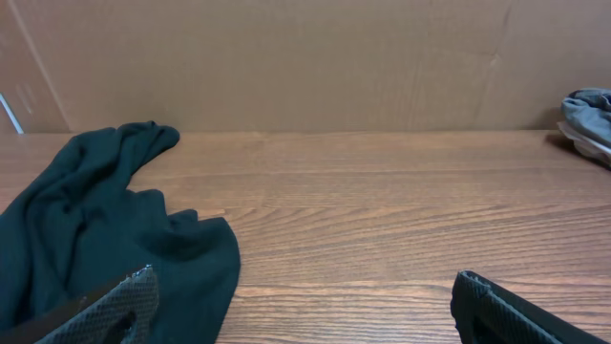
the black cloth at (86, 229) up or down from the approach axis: down
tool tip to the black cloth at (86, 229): 31.5cm
